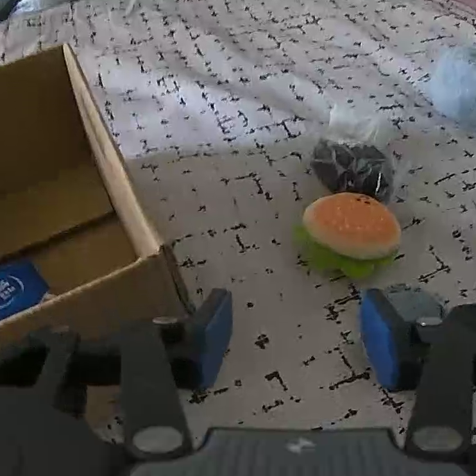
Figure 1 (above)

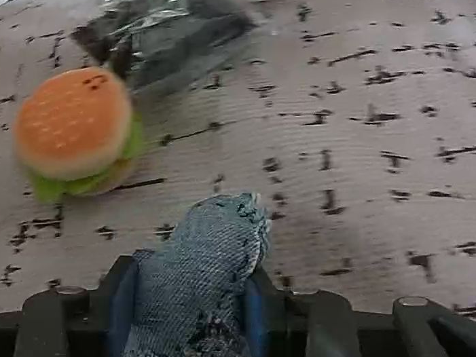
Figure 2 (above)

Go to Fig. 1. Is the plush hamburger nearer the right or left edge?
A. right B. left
A. right
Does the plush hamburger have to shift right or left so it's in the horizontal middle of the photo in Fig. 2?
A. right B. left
A. right
